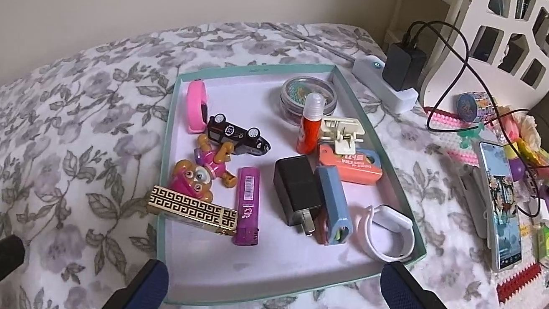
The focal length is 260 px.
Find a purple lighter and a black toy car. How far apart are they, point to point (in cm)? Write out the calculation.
Purple lighter: at (247, 207), depth ≈ 23.6 cm
Black toy car: at (236, 136), depth ≈ 25.9 cm
Offset in the image plane ≈ 7.2 cm
Depth offset = 25.9 - 23.6 = 2.3 cm
Total distance = sqrt(offset in the image plane^2 + depth offset^2) = sqrt(7.2^2 + 2.3^2) = 7.6 cm
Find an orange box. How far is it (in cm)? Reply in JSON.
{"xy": [351, 163], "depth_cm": 25.5}
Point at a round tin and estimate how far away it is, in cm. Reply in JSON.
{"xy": [294, 93], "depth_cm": 29.9}
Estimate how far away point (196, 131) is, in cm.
28.7
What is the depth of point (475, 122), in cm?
34.5
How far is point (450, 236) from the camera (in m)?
0.240
